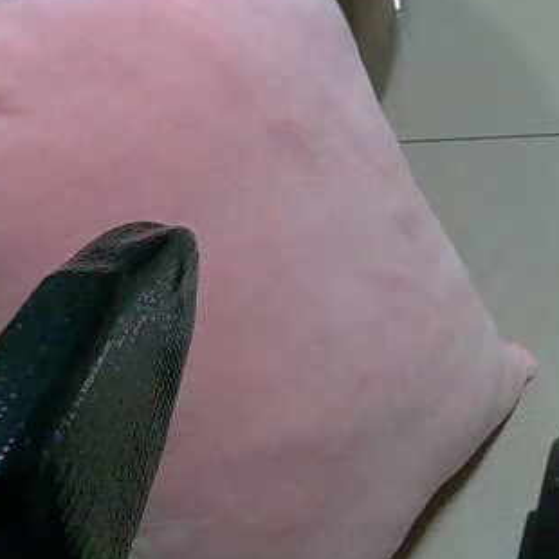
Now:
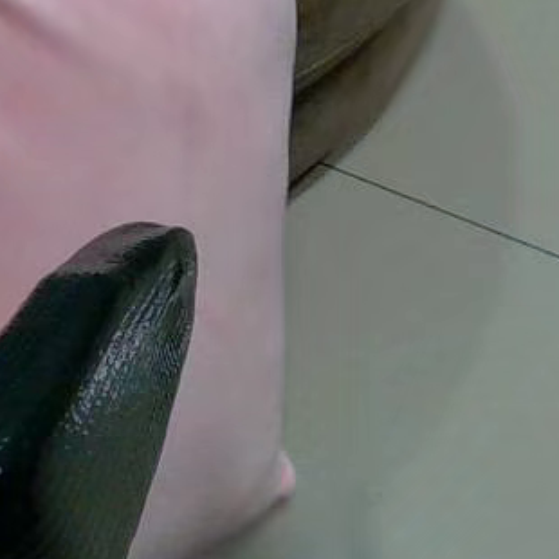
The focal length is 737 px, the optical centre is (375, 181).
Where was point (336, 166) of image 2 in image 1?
hidden
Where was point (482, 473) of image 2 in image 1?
out of view
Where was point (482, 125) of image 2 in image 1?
[492, 57]
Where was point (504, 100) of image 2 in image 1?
[502, 30]
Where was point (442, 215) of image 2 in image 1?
[491, 142]
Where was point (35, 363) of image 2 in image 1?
on the gripper
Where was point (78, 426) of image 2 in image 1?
on the gripper
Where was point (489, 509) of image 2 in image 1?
out of view
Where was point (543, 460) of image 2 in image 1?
out of view
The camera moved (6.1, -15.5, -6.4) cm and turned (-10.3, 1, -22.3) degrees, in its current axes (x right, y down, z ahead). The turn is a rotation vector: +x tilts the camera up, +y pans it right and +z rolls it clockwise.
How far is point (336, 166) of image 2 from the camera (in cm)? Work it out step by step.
Same point in image 1: hidden, so can't triangulate
Depth ~ 77.3 cm
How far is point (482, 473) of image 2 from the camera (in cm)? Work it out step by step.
Same point in image 1: out of view, so can't triangulate
Depth ~ 61.7 cm
